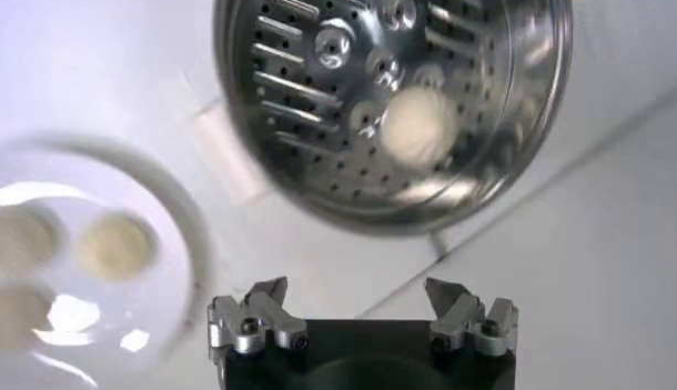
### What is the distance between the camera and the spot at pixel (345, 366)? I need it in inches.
5.3 inches

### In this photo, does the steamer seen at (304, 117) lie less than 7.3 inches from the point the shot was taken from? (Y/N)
N

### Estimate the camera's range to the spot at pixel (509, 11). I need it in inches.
14.4 inches

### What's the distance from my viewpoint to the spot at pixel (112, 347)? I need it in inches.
19.2 inches

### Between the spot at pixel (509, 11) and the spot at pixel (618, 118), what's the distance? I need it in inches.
15.1 inches

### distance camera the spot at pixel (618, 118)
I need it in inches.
23.7 inches

